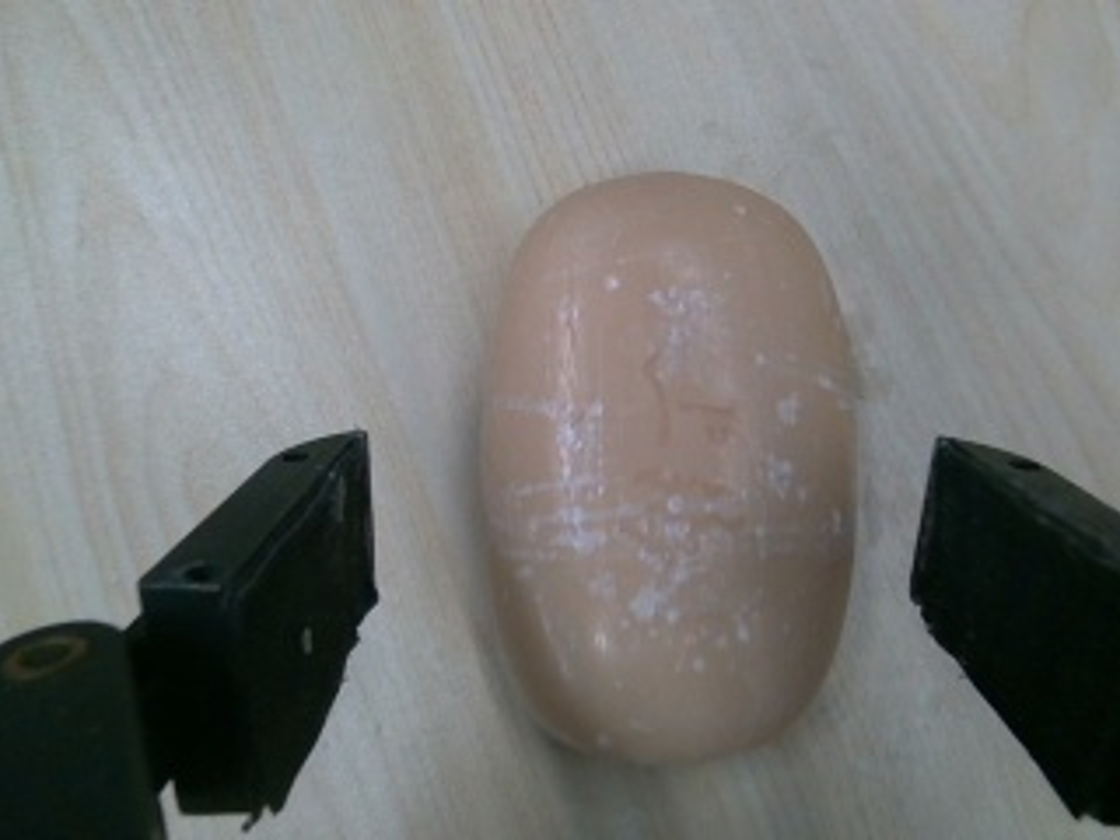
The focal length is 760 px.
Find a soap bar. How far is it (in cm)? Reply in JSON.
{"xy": [666, 453], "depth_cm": 10.9}
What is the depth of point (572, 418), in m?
0.110
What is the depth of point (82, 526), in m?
0.133
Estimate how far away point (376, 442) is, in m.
0.135
